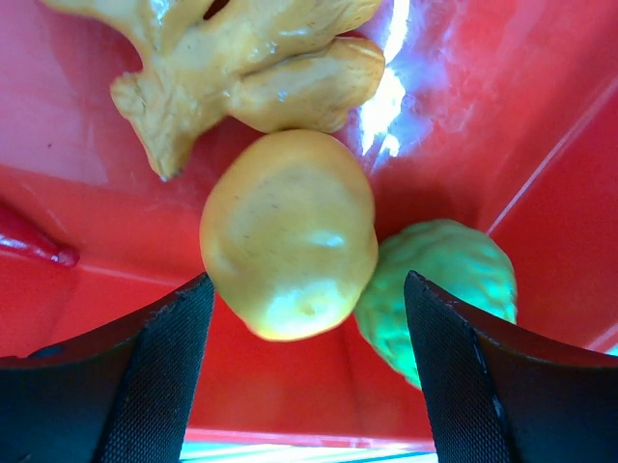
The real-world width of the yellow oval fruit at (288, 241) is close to 57 millimeters.
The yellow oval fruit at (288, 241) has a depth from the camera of 116 millimeters.
